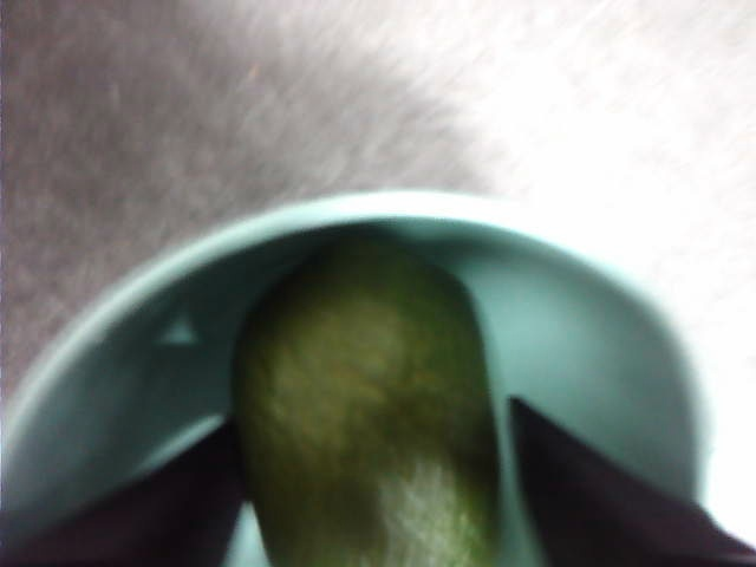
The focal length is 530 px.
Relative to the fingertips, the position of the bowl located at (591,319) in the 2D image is higher.
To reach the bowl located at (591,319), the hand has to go right.
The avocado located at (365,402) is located 0.04 meters from the end effector's fingertips.
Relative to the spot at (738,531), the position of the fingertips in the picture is higher.
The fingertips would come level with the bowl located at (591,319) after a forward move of 0.04 meters.
